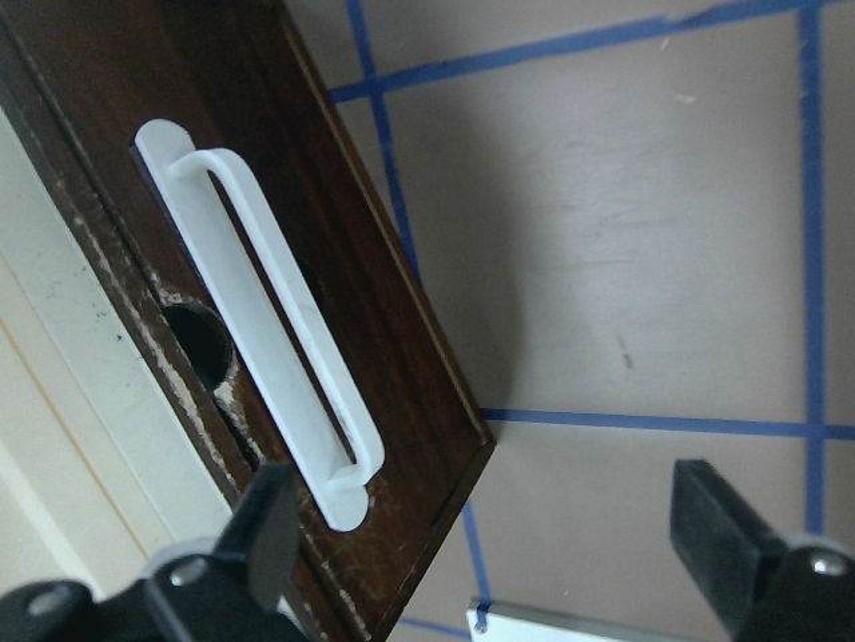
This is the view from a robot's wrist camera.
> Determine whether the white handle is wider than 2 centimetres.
Yes.
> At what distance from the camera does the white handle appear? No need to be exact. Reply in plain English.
The camera's distance to the white handle comes out to 26 centimetres.
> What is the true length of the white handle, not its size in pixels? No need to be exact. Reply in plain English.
The real-world length of the white handle comes to approximately 20 centimetres.
